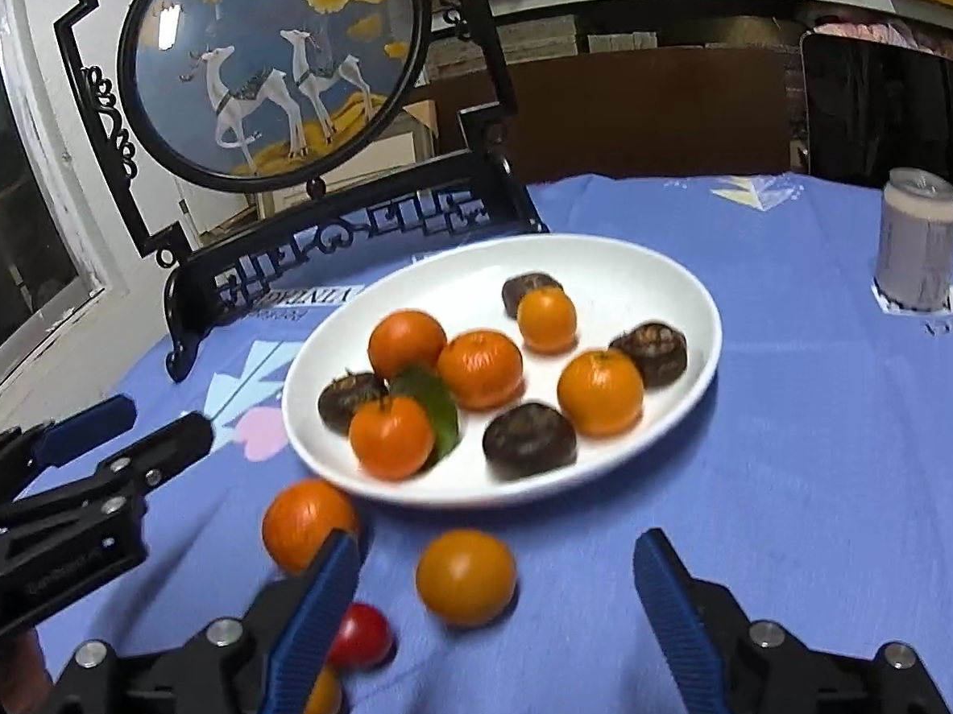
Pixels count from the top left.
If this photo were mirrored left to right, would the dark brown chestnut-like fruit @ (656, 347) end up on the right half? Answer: no
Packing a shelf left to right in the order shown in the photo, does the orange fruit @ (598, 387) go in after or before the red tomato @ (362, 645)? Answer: after
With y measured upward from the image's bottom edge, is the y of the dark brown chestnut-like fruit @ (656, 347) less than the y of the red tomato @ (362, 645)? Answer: no
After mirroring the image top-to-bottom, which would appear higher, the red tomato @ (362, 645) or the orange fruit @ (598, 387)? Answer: the red tomato
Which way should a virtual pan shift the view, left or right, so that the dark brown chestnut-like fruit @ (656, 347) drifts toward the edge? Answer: left
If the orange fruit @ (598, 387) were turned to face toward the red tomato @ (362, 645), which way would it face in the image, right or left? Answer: left
